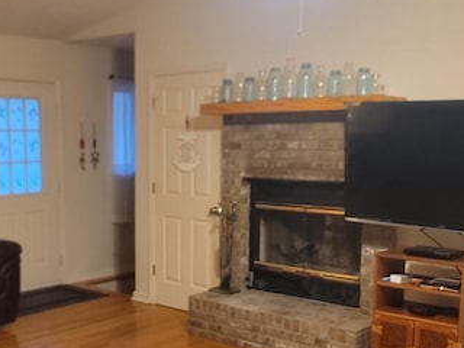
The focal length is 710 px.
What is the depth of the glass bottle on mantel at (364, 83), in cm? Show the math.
Edges: (364, 67), (364, 96)
Real size ~ 18.2 cm
Size in pixels = 96 - 67 = 29 px
Depth = focal length * real size / size in pixels = 710 * 18.2 / 29 = 445.6 cm
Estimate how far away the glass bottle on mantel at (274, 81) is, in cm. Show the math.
Edges: (274, 66), (271, 100)
Real size ~ 23.6 cm
Size in pixels = sqrt((274 - 271)**2 + (100 - 66)**2) = 34 px
Depth = focal length * real size / size in pixels = 710 * 23.6 / 34 = 492.8 cm
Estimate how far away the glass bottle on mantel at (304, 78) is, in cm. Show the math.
Edges: (305, 62), (302, 98)
Real size ~ 23.9 cm
Size in pixels = sqrt((305 - 302)**2 + (98 - 62)**2) = 36 px
Depth = focal length * real size / size in pixels = 710 * 23.9 / 36 = 471.4 cm
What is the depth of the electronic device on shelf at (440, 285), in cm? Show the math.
Edges: (420, 282), (460, 286)
Real size ~ 22.1 cm
Size in pixels = sqrt((460 - 420)**2 + (286 - 282)**2) = 40 px
Depth = focal length * real size / size in pixels = 710 * 22.1 / 40 = 392.3 cm
